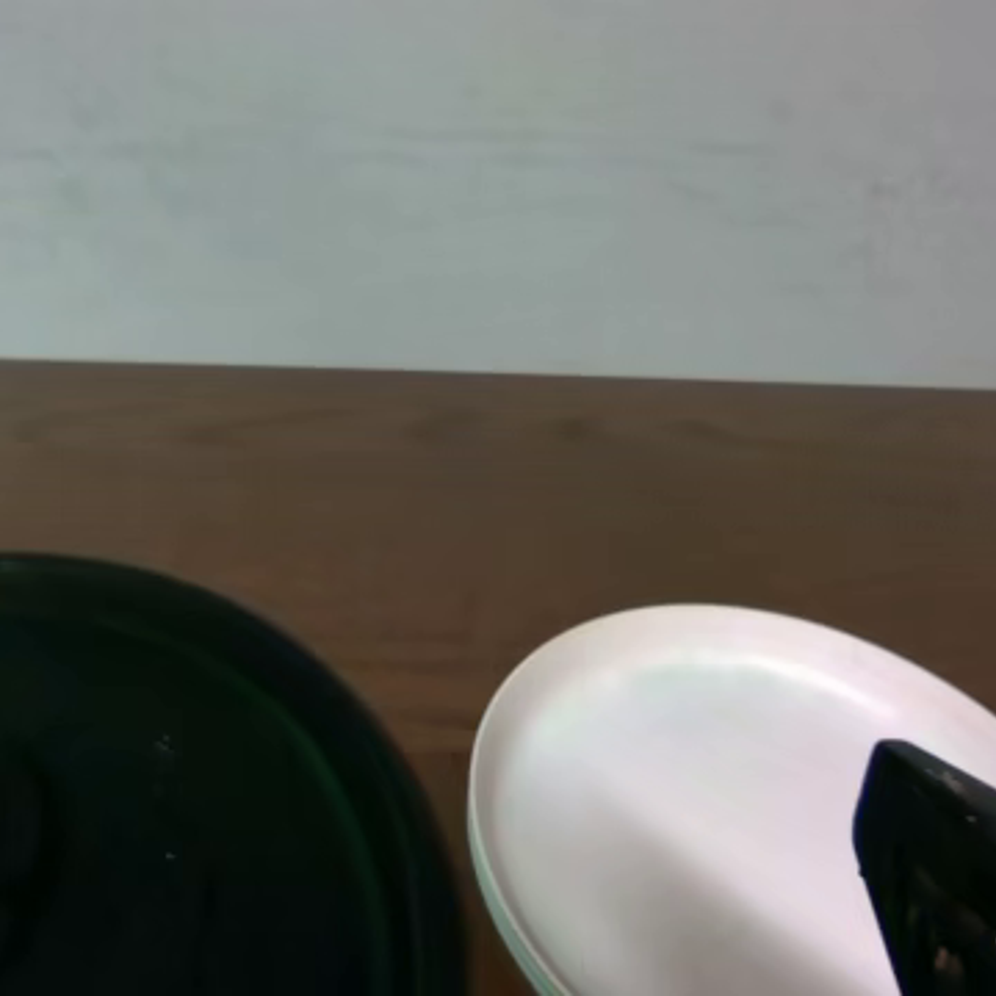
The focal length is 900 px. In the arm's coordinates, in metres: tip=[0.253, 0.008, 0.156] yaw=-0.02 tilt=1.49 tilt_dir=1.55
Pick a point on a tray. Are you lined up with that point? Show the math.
Tray: pixel (186, 615)
Spot straight below the gripper: below the image
Error right in the image ≈ -0.089 m
Error up in the image ≈ 0.230 m
Image right, in the arm's axes = (cos(yaw), sin(yaw)) = (cos(-0.02), sin(-0.02)) = (1.000, -0.020)
Image up, in the arm's axes = (-sin(yaw), cos(yaw)) = (0.020, 1.000)
Move = error right × image right + error up × image up = -0.089 × (1.000, -0.020) + 0.230 × (0.020, 1.000) = (-0.084, 0.232) m
New position = tip + move = (0.253, 0.008) + (-0.084, 0.232) = (0.169, 0.240) m
Length of the move = √((-0.084)² + 0.232²) = 0.247 m
Lined up (within 0.02 m)? 0.247 ≥ 0.02, so no
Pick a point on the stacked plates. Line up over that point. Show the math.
Stacked plates: pixel (762, 770)
Spot straight below the gripper: below the image
Error right in the image ≈ 0.126 m
Error up in the image ≈ 0.161 m
Image right, in the arm's axes = (cos(yaw), sin(yaw)) = (cos(-0.02), sin(-0.02)) = (1.000, -0.020)
Image up, in the arm's axes = (-sin(yaw), cos(yaw)) = (0.020, 1.000)
Move = error right × image right + error up × image up = 0.126 × (1.000, -0.020) + 0.161 × (0.020, 1.000) = (0.129, 0.158) m
New position = tip + move = (0.253, 0.008) + (0.129, 0.158) = (0.382, 0.166) m
Length of the move = √(0.129² + 0.158²) = 0.204 m
Lined up to begin with (within 0.02 m)? 0.204 ≥ 0.02, so no
